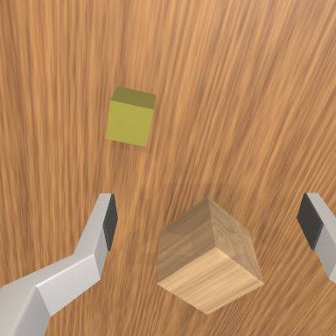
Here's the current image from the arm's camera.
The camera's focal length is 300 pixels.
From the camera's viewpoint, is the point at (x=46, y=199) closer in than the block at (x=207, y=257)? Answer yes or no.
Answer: No.
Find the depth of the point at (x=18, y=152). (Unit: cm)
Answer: It's 20.9cm away.
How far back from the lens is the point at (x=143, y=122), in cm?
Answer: Looks like 16.9cm.
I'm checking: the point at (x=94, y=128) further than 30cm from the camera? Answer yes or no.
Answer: No.
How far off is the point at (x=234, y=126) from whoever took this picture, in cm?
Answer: I'd estimate 19.5cm.
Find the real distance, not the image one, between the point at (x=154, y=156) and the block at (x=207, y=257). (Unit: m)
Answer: They're about 0.077m apart.
